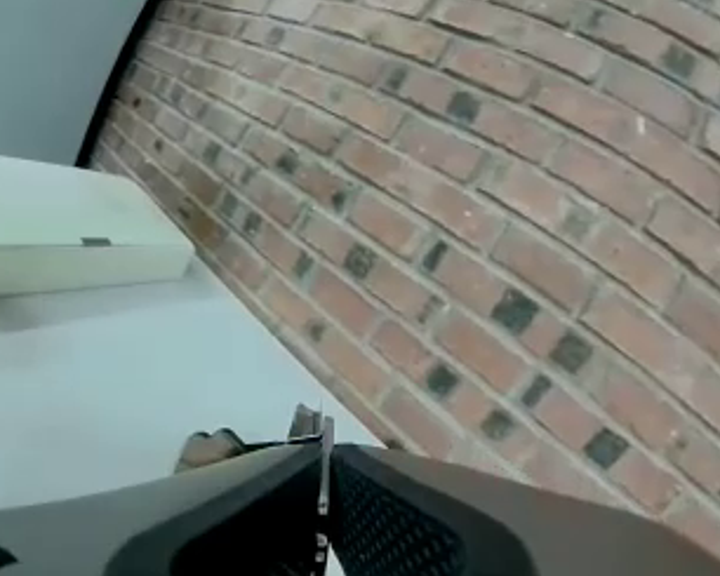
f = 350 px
<question>How much distance separates the camera from the spot at pixel column 67, row 142?</question>
<answer>67.4 cm</answer>
<question>How far is the spot at pixel column 290, row 130 from me, looking through this camera?</question>
<answer>51.3 cm</answer>
<question>Measure the spot at pixel column 290, row 130 to the spot at pixel column 67, row 142, straight line.</question>
<answer>64.5 cm</answer>
<question>please estimate depth for the spot at pixel column 81, row 198</question>
<answer>38.6 cm</answer>
